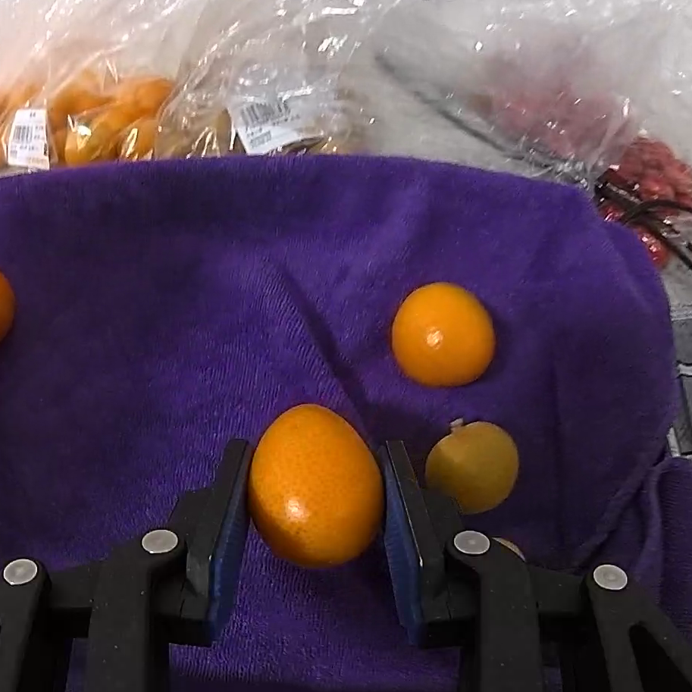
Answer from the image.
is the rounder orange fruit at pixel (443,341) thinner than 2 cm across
no

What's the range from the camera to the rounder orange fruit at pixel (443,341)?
14.1 cm

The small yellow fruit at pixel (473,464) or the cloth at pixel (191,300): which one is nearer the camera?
the small yellow fruit

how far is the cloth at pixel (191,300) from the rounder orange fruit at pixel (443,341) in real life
9.8 cm

